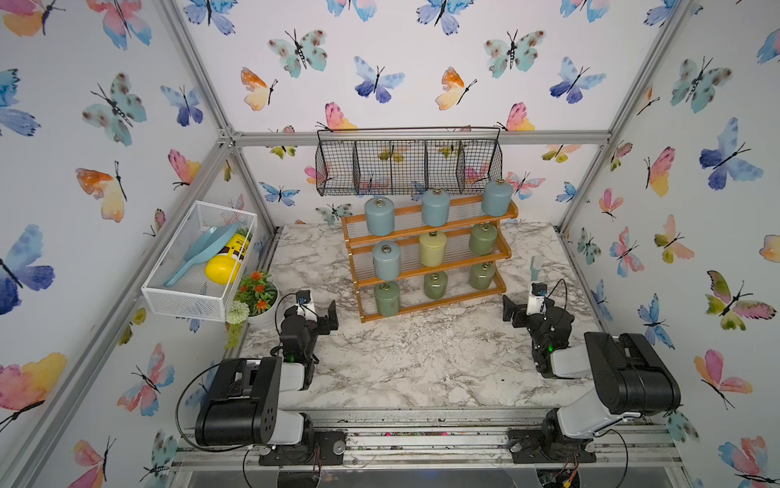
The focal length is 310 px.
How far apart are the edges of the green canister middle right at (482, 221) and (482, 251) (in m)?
0.092
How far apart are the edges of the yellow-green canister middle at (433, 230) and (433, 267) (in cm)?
11.9
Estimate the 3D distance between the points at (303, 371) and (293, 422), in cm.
10.2
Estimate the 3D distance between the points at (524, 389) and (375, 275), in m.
0.523
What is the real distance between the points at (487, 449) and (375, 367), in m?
0.354
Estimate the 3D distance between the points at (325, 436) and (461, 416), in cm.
35.7
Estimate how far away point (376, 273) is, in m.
0.887
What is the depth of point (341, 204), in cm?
119.3
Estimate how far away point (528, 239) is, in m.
1.208
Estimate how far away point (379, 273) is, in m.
0.883
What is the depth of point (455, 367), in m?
0.886
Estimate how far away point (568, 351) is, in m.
0.644
